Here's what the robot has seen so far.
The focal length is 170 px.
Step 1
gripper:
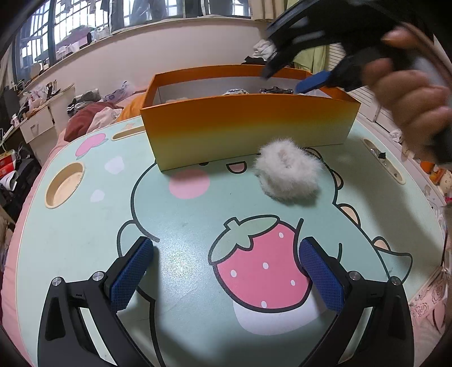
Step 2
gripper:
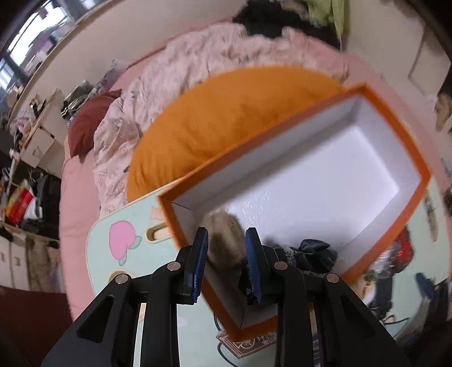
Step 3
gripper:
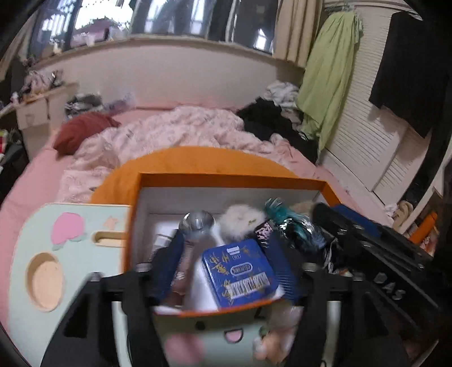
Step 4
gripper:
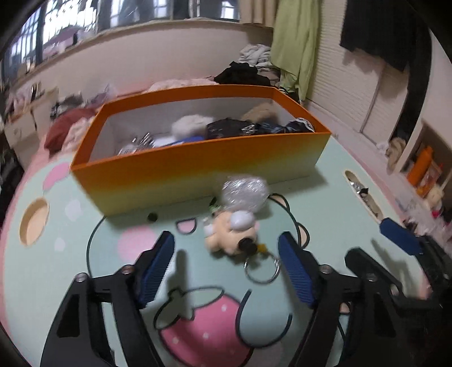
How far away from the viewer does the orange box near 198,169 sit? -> Maybe 133 mm.
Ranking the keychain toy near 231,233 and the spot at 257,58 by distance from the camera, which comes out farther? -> The spot at 257,58 is farther.
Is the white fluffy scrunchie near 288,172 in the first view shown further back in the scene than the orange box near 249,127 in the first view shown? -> No
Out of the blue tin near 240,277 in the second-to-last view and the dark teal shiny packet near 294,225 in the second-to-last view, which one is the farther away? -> It's the dark teal shiny packet.
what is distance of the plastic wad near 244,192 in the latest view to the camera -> 137 mm from the camera.
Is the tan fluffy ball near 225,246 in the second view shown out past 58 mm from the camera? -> Yes
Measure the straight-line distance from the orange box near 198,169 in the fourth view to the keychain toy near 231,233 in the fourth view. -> I get 55 mm.
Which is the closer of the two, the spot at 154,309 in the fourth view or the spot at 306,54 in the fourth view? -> That's the spot at 154,309 in the fourth view.
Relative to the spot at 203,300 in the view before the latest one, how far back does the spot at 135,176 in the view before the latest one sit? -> Estimated 84 mm.
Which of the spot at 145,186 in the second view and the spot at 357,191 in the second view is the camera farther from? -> The spot at 145,186 in the second view is deeper.
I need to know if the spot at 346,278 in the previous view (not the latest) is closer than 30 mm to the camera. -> No
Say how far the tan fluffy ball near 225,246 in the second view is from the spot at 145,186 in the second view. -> My estimate is 129 mm.
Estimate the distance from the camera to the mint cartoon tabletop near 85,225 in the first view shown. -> Its depth is about 120 mm.
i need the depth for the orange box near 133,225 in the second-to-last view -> 128 mm from the camera.
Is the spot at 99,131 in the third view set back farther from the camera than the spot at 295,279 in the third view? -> Yes
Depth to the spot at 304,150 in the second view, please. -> About 168 mm.
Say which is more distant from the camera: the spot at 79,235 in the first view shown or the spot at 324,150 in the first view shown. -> The spot at 324,150 in the first view shown is the more distant one.
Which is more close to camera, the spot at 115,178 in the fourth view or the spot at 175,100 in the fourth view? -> Closer: the spot at 115,178 in the fourth view
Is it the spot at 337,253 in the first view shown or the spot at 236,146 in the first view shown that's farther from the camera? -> My answer is the spot at 236,146 in the first view shown.
